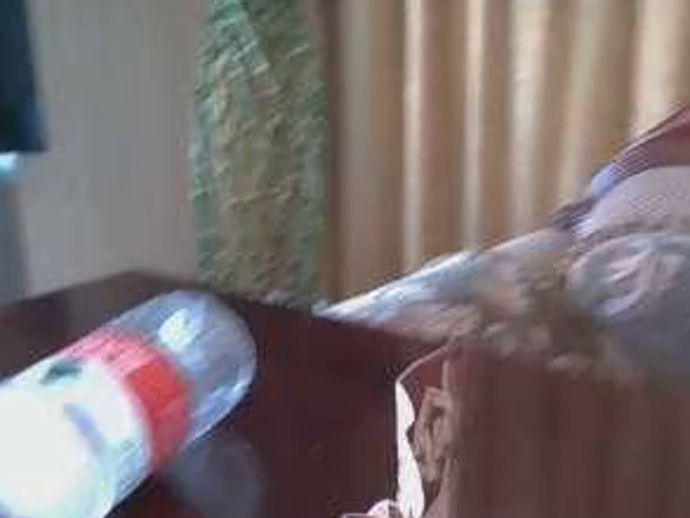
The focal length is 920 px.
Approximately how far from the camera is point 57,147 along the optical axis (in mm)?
2585

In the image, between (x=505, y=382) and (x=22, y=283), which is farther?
(x=22, y=283)

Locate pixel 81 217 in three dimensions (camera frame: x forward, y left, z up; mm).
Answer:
(2680, 758, 116)

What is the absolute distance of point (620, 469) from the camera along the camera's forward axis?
367 mm

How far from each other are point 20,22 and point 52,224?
62.2 centimetres

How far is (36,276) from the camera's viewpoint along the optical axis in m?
2.56

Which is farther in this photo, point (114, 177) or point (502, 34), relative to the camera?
point (114, 177)

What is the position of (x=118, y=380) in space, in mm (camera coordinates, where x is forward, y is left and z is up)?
(342, 84, -45)

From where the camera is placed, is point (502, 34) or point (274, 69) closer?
point (274, 69)

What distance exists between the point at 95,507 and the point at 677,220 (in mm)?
1264

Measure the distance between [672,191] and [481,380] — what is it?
3.830ft

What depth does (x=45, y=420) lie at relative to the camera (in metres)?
0.31

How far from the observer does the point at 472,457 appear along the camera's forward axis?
38.2cm

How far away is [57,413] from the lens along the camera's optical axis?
1.042ft

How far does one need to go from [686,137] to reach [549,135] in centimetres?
79.3

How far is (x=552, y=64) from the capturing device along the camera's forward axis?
7.584 feet

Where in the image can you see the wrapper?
[418, 472]

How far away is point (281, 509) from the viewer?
34.7cm
